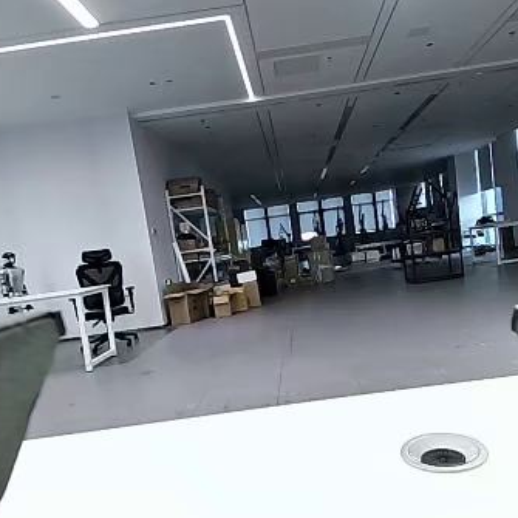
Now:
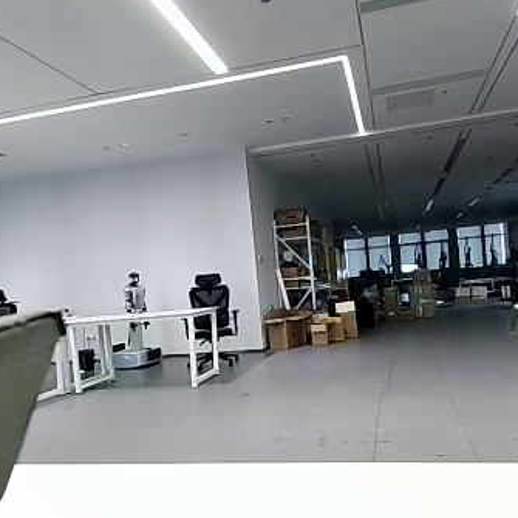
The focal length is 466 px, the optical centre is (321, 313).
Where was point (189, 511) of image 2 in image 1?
[43, 484]
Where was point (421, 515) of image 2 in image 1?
[283, 456]
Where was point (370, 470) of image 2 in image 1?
[241, 423]
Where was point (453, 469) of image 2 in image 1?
[320, 412]
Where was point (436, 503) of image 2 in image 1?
[299, 444]
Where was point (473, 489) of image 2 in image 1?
[335, 427]
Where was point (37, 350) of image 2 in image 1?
on the gripper
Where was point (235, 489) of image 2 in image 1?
[98, 457]
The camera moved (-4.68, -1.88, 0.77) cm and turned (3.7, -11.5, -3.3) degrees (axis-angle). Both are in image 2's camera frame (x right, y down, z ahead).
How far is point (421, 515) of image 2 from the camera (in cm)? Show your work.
Match in image 1: (283, 456)
Lens distortion: small
Without the rotation = (283, 456) rotated by (-3.7, 11.5, 3.3) degrees = (368, 490)
Disparity in x = 368 - 421 = -53 px
Pixels from centre = 368 - 321 = 47 px
Depth = (focal length · move right - pixels from centre · move ahead) / disparity = (466 · (-4.68) - 47 · 0.77) / (-53) = (-2180.88 - 36.19) / (-53) = -2217.07 / (-53) = 41.8 cm
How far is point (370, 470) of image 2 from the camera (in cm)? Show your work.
Match in image 1: (241, 423)
Lens distortion: small
Without the rotation = (241, 423) rotated by (-3.7, 11.5, 3.3) degrees = (328, 451)
Disparity in x = 328 - 370 = -42 px
Pixels from centre = 328 - 321 = 7 px
Depth = (focal length · move right - pixels from centre · move ahead) / disparity = (466 · (-4.68) - 7 · 0.77) / (-42) = (-2180.88 - 5.39) / (-42) = -2186.27 / (-42) = 52.1 cm
